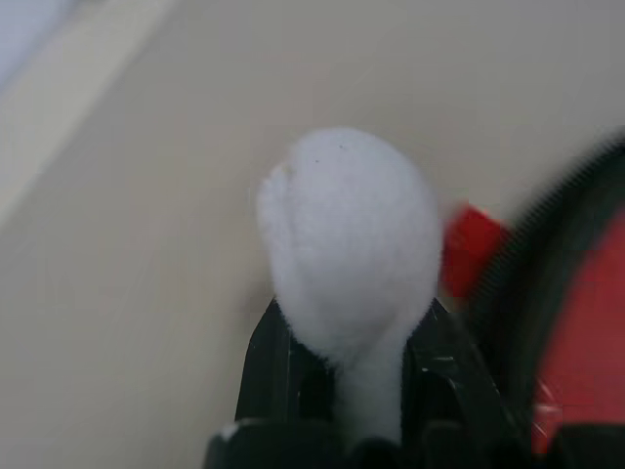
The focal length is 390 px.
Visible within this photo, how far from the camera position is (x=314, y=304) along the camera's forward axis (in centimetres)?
6.3

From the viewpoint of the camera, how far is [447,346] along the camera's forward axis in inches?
2.46

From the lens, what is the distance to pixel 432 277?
67mm

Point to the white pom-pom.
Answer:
[347, 230]

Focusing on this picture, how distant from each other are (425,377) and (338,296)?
19 millimetres

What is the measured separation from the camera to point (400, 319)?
2.54 inches

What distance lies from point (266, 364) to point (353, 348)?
15 millimetres

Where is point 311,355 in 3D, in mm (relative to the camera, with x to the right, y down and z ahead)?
(0, 18, 60)

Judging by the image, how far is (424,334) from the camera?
63 millimetres

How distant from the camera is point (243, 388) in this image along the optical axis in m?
0.058

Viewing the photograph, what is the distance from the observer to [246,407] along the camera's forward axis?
5.8 centimetres

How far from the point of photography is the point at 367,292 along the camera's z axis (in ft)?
0.207

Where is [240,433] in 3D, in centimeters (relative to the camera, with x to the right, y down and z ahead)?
(-0.9, 2.5, 4.8)
